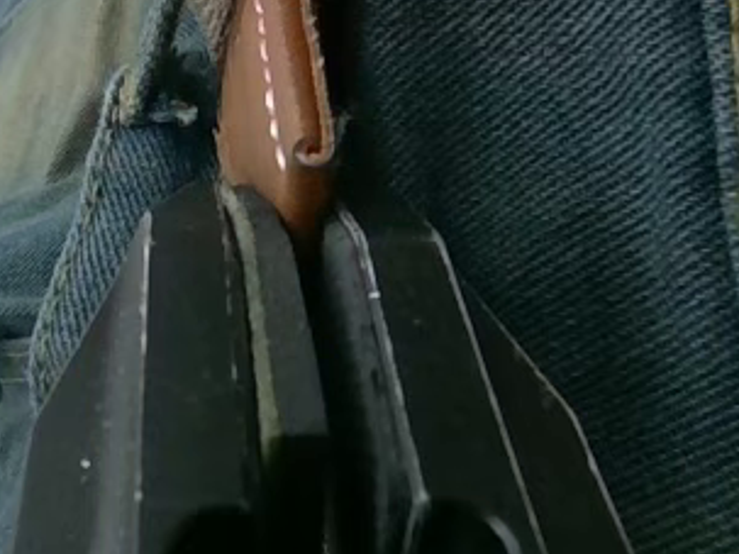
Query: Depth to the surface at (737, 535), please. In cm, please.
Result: That's 8.1 cm.
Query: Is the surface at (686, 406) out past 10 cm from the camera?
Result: nope
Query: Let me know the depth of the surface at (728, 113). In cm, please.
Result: Roughly 8.2 cm.
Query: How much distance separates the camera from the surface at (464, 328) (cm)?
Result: The depth is 6.9 cm.
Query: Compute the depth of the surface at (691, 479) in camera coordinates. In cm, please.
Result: Roughly 8.3 cm from the viewpoint.
